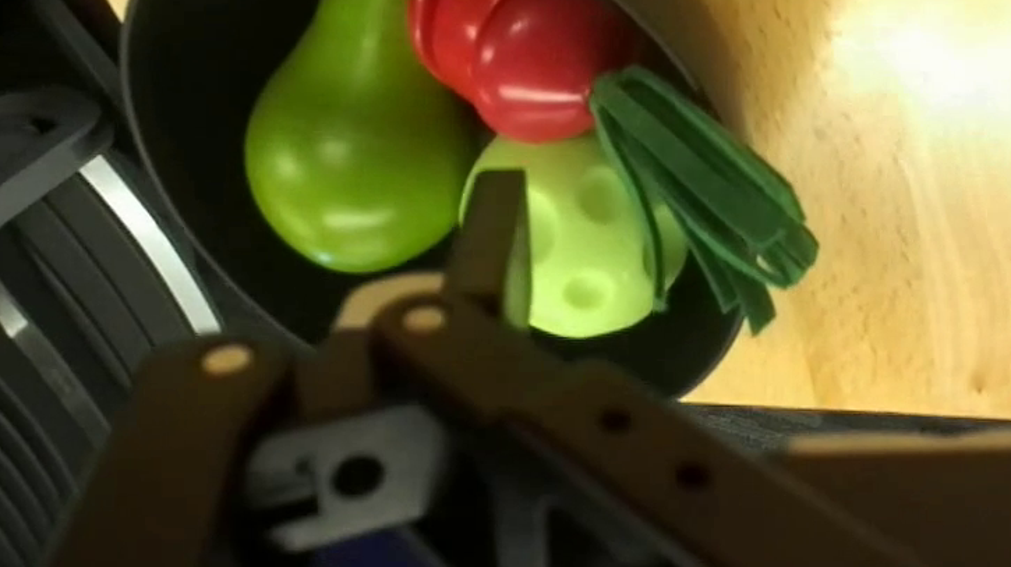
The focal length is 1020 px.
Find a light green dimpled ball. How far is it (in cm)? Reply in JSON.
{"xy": [583, 270], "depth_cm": 25.3}
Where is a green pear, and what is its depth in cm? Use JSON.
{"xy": [360, 130], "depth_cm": 26.7}
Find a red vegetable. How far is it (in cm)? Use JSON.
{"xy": [527, 46], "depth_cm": 23.2}
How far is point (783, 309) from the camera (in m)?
0.335
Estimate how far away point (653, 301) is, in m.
0.266
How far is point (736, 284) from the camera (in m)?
0.226
